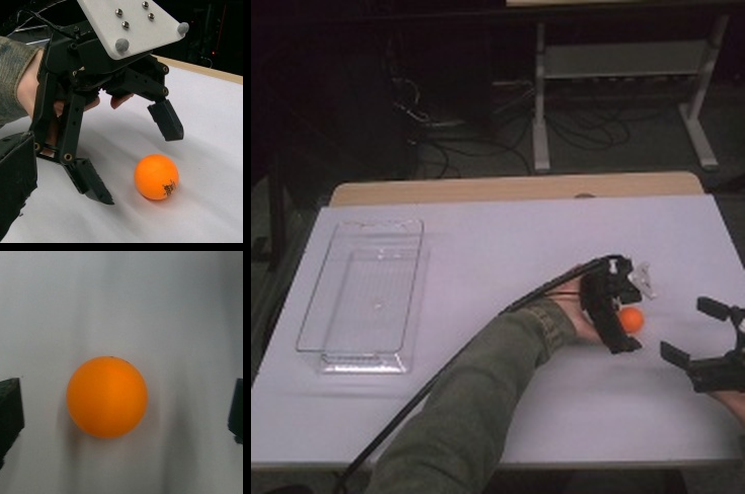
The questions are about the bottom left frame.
**Question:** Determine whether the orange ball at (x=107, y=397) is wider than 0.66 in.
**Answer:** yes

